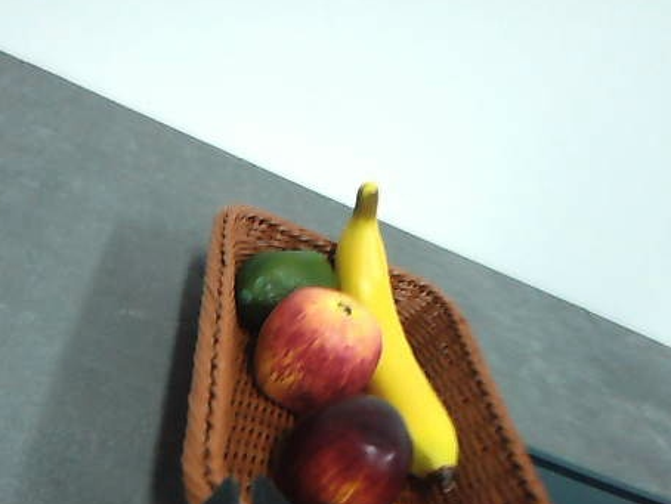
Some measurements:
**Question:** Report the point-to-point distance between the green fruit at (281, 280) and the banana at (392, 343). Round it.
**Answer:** 3 inches

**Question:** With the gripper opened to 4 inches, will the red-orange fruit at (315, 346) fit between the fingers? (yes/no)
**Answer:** yes

